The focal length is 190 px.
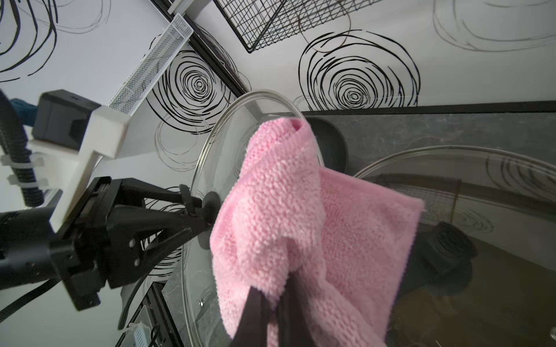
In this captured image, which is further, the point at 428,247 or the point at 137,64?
the point at 137,64

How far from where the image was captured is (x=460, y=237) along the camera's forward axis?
187 mm

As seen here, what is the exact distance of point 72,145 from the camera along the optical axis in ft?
0.441

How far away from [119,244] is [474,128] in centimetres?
54.4

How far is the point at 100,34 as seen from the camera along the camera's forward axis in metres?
0.502

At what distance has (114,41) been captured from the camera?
52.1cm

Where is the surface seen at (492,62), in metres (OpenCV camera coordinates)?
(0.372, -0.175, 0.328)

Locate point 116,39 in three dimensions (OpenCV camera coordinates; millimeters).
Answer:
(-421, -336, 523)

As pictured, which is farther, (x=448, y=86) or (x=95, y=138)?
(x=448, y=86)

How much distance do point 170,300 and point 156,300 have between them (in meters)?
0.073

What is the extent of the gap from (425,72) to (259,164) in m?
0.490

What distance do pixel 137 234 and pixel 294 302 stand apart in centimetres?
16.0

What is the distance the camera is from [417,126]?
414 mm

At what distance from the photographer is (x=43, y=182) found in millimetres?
142

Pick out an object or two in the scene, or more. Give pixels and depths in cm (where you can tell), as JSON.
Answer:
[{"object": "large glass pot lid", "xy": [222, 143]}, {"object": "pink fuzzy cloth", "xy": [285, 210], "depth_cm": 7.0}]

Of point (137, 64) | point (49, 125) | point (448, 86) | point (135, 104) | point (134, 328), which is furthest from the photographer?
point (134, 328)

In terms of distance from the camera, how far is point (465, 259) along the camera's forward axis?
18.3cm

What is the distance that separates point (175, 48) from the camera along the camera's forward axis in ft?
1.903
